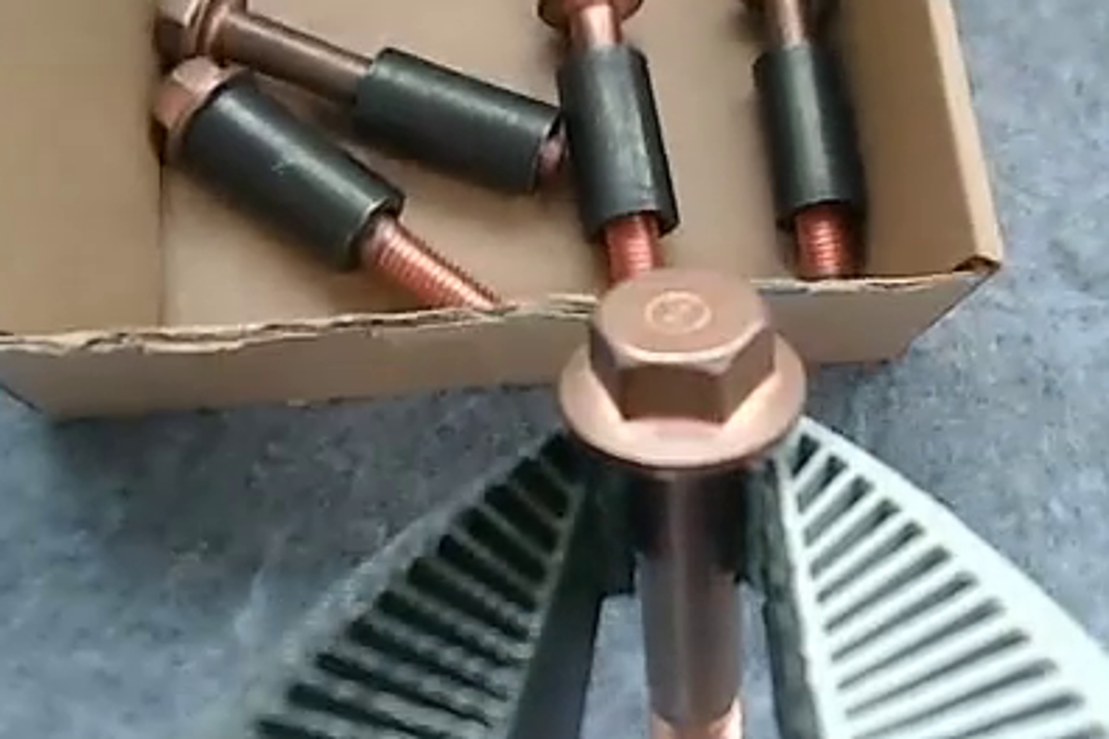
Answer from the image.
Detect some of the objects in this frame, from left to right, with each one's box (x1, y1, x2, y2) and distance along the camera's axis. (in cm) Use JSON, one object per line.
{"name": "black plastic part", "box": [179, 76, 403, 269], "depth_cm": 21.4}
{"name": "black plastic part", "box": [350, 48, 560, 193], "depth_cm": 22.4}
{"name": "black plastic part", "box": [557, 45, 678, 238], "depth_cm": 22.8}
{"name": "black plastic part", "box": [753, 39, 865, 224], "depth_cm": 23.7}

